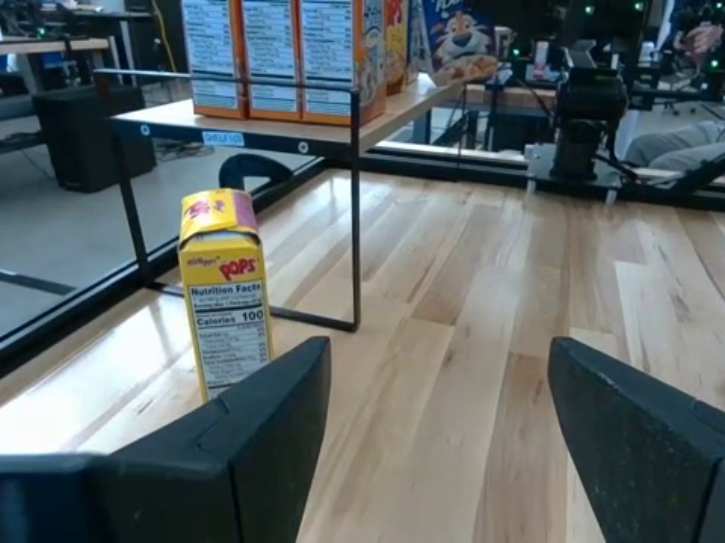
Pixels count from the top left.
Carrying the yellow cereal box seen at 219,251 to the orange box seen at 343,23 means a horizontal move to the right in the frame.
The yellow cereal box seen at 219,251 is the target; the vertical direction the orange box seen at 343,23 needs to travel in the image is down.
